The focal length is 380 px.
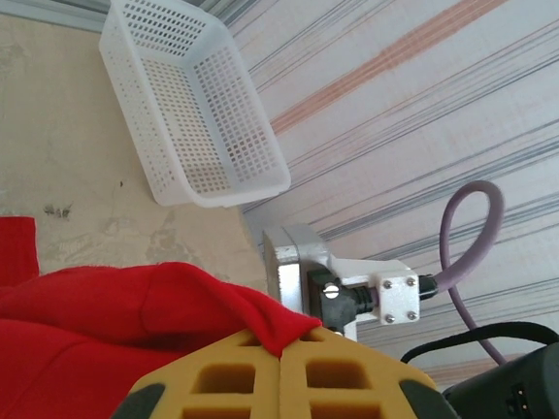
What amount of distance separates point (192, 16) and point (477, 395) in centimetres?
67.8

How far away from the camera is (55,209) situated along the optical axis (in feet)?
1.43

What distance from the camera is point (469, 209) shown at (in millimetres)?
588

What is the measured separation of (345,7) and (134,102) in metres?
0.37

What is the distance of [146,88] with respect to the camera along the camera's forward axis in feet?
1.56

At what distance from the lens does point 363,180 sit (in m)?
0.66

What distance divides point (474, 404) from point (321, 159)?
1.822 feet

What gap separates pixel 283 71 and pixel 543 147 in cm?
42.9

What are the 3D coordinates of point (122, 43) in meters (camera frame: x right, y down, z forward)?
(-0.213, -0.226, 0.502)

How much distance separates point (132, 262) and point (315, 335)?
459 millimetres

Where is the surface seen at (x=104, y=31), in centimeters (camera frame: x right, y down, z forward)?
(-25.8, -26.3, 54.3)

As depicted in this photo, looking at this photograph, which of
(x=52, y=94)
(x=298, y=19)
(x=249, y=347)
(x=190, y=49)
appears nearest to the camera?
(x=249, y=347)

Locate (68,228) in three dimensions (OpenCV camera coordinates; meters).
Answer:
(-0.249, 0.022, 0.442)

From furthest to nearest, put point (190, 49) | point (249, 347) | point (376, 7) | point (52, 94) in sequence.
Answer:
point (190, 49)
point (376, 7)
point (52, 94)
point (249, 347)

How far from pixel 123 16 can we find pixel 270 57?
276 millimetres

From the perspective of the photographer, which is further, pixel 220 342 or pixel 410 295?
pixel 410 295

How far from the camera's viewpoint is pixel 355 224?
682 millimetres

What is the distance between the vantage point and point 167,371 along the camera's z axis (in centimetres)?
6.8

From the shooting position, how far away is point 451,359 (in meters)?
0.65

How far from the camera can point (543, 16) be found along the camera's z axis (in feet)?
1.62

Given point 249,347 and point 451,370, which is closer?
point 249,347

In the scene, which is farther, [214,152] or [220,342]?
[214,152]

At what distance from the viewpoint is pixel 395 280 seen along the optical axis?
146mm
